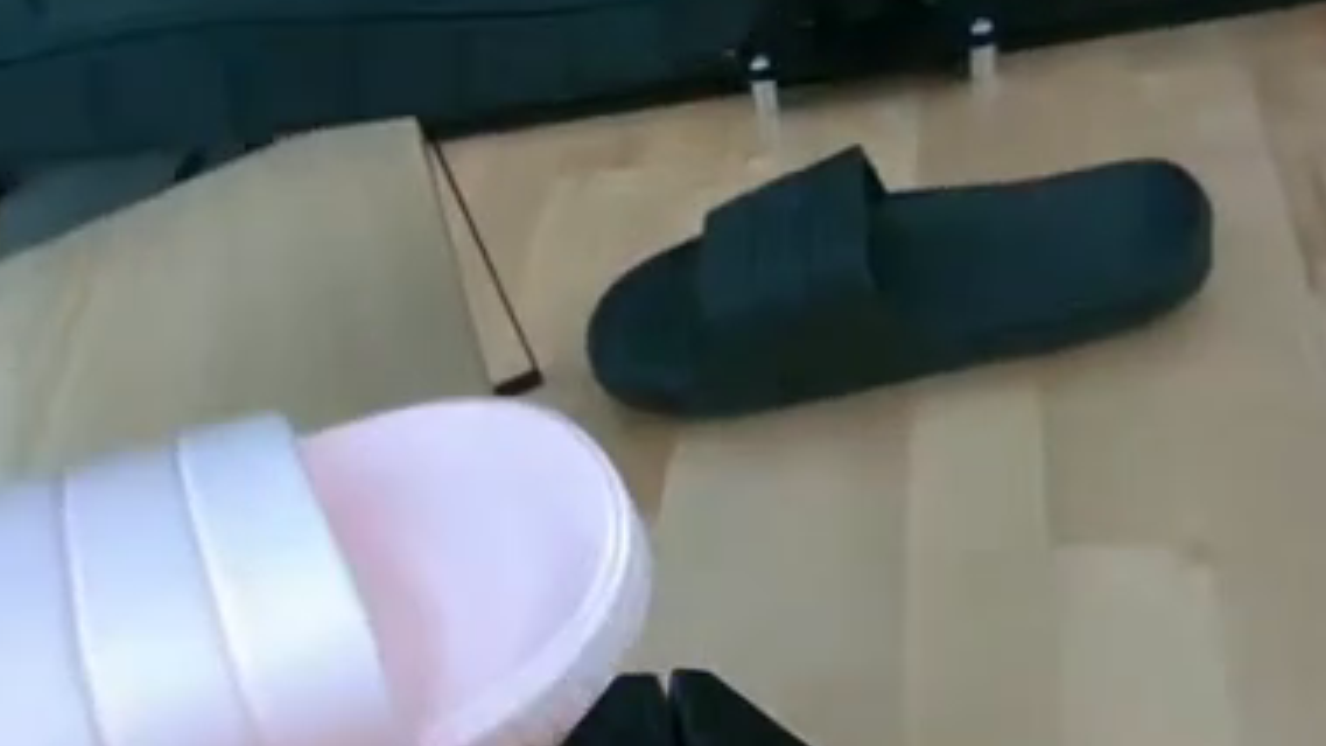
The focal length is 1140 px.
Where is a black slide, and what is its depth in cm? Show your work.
Location: (851, 288)
Endpoints: (593, 325), (1206, 195)
Size in pixels = √((1206 - 593)² + (325 - 195)²) = 627 px
Actual size ≈ 23.4 cm
Distance from the camera = focal length · actual size / size in pixels = 1140 · 23.4 / 627 = 42.5 cm
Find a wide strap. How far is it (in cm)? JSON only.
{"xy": [152, 660], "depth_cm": 18.7}
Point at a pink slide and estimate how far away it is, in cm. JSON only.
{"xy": [278, 632], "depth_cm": 18.8}
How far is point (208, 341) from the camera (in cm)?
34.6
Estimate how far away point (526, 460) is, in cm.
22.8
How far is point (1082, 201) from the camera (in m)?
0.43
